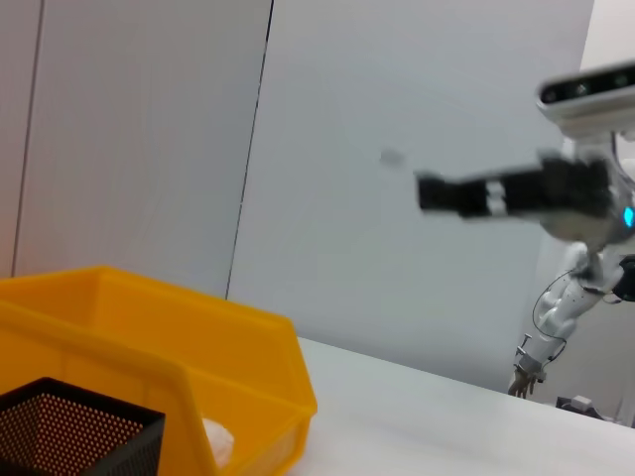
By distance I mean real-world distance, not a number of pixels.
The straight-line distance between the spot at pixel (354, 393) and the spot at pixel (113, 326) is 27.5 centimetres.
The spot at pixel (458, 336) sits 79.0 centimetres from the camera.
From the camera's viewpoint, the closer of the spot at pixel (113, 326) and the spot at pixel (36, 400) is the spot at pixel (36, 400).
The camera is separated from the spot at pixel (325, 131) by 80.4 centimetres.
Out of the spot at pixel (66, 172) and the spot at pixel (354, 393), closest to the camera is the spot at pixel (66, 172).
